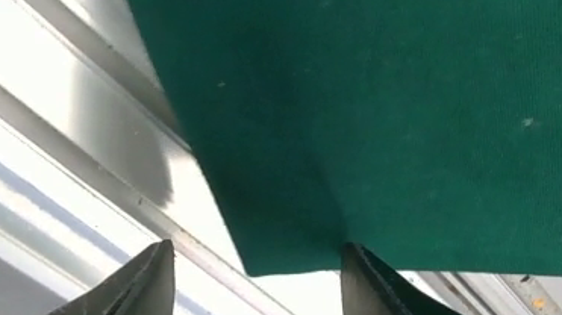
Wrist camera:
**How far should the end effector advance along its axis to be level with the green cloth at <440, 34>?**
2.5 cm

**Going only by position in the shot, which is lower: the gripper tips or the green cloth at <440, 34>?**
the gripper tips

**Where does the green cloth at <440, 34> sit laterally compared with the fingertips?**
right: 4.0 cm

